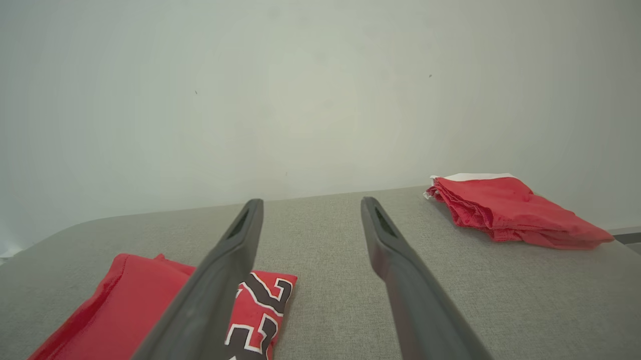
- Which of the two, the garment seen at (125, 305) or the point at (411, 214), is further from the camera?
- The point at (411, 214).
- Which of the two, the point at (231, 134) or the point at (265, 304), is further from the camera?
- The point at (231, 134).
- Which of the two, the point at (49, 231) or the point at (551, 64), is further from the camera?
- The point at (49, 231).
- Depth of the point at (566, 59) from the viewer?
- ~53.2 cm.
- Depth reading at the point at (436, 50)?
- ~55.4 cm.
